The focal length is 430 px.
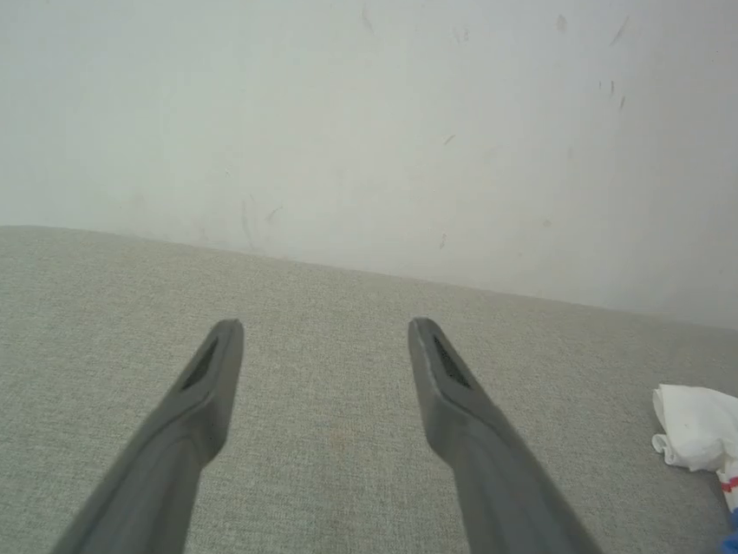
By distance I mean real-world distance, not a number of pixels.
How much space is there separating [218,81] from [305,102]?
0.335 feet

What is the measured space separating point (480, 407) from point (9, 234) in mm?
498

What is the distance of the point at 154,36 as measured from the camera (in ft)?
1.476

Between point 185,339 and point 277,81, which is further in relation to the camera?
point 277,81

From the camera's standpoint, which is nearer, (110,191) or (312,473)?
(312,473)

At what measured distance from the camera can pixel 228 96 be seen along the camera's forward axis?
0.485 meters

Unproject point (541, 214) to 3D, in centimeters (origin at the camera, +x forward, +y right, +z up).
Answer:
(56.7, 22.0, 7.9)

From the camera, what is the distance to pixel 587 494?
0.775 feet

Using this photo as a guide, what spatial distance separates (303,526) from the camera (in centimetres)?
19.3

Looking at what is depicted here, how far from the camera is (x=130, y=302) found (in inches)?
12.37

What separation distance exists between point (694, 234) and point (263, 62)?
1.923 ft

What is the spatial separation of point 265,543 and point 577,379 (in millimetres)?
249

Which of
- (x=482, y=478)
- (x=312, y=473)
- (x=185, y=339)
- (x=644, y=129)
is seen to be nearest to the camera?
(x=482, y=478)

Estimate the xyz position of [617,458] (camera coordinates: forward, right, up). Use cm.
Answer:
(26.3, 14.7, -10.8)

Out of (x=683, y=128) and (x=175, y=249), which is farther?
(x=683, y=128)

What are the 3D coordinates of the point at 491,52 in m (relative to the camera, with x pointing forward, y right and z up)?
(0.467, 0.131, 0.242)

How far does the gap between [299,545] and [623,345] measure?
336 mm

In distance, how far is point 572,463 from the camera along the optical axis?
0.253 meters

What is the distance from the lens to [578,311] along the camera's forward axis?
0.448 metres

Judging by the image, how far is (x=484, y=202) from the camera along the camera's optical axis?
1.826 feet

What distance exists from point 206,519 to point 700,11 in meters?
0.626

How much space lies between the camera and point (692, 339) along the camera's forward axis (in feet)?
1.435

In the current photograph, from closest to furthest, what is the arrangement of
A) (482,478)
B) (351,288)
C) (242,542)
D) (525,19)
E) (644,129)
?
1. (482,478)
2. (242,542)
3. (351,288)
4. (525,19)
5. (644,129)
